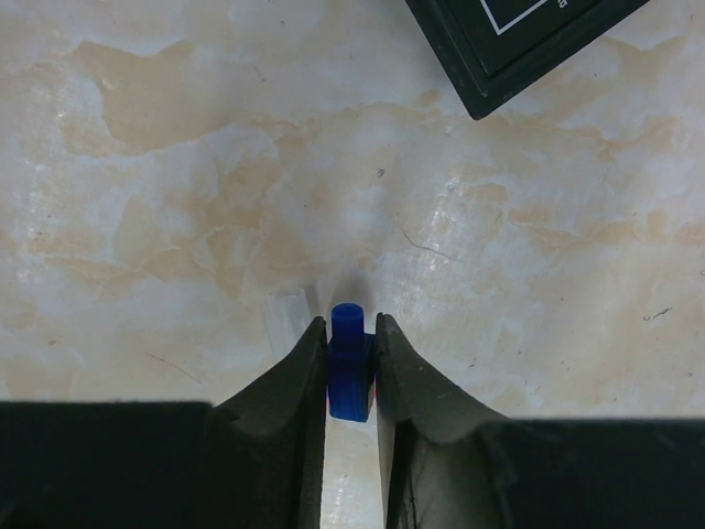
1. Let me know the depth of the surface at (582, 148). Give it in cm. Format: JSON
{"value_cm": 15.4}
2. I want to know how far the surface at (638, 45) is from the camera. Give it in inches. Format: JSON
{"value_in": 5.7}
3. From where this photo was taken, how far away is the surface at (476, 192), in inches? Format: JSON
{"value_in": 6.0}
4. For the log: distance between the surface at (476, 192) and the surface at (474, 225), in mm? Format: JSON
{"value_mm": 11}
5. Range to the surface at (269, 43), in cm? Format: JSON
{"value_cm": 13.2}
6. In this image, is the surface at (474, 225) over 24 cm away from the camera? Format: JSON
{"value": false}
